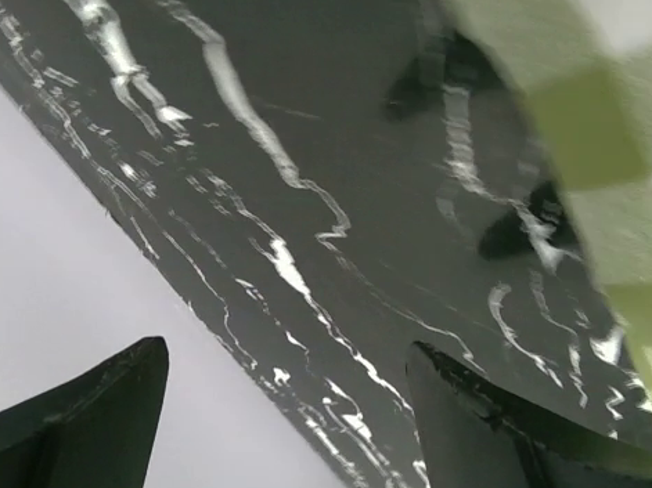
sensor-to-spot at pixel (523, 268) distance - 14.1 cm
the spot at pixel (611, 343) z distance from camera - 14.1 cm
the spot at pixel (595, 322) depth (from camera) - 13.9 cm
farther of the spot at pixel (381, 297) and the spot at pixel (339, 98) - The spot at pixel (381, 297)
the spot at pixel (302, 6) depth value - 12.7 cm
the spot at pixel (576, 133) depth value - 11.0 cm
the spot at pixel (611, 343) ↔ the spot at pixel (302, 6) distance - 11.3 cm
